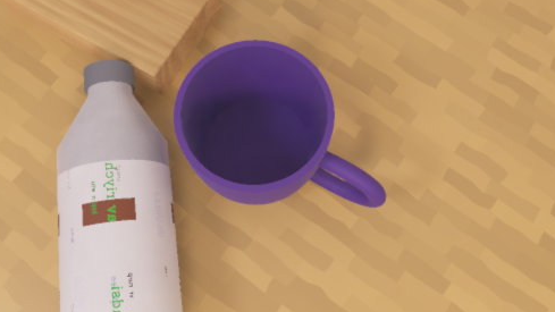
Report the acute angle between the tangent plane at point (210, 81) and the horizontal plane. 87°
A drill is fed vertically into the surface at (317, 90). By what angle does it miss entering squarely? 88°
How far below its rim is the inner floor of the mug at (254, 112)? 2.6 inches
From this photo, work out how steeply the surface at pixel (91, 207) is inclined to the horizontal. 11°
